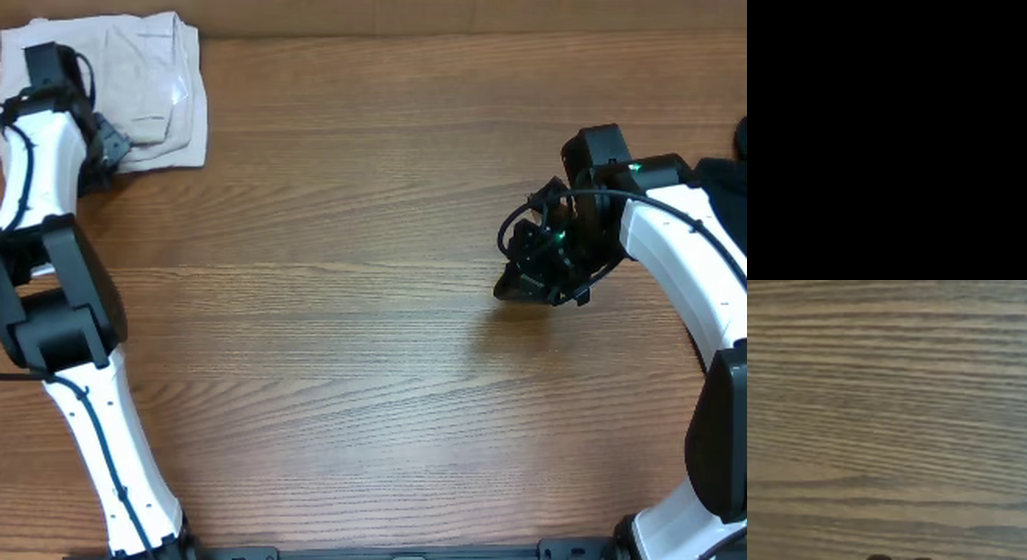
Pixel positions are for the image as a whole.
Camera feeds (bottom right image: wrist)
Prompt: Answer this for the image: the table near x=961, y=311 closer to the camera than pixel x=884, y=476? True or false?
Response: True

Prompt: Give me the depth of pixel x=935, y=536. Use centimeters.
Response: About 25.7 centimeters

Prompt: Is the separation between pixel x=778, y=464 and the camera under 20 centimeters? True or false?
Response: False

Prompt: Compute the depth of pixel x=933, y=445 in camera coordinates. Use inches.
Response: About 8.8 inches

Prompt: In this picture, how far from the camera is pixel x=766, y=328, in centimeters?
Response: About 23.0 centimeters

